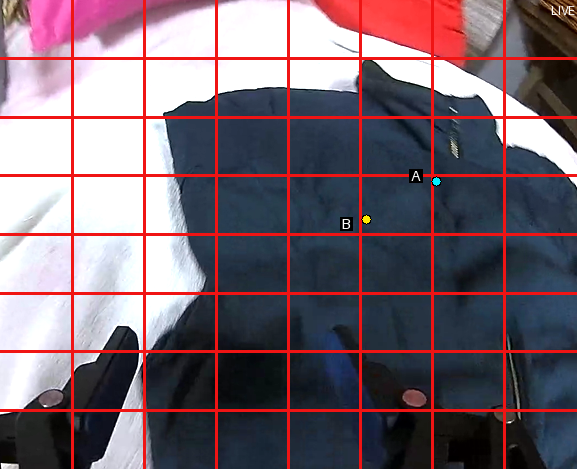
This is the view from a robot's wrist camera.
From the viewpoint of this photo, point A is 22 centimeters away.
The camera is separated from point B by 19 centimeters.
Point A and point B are 7 centimeters apart.
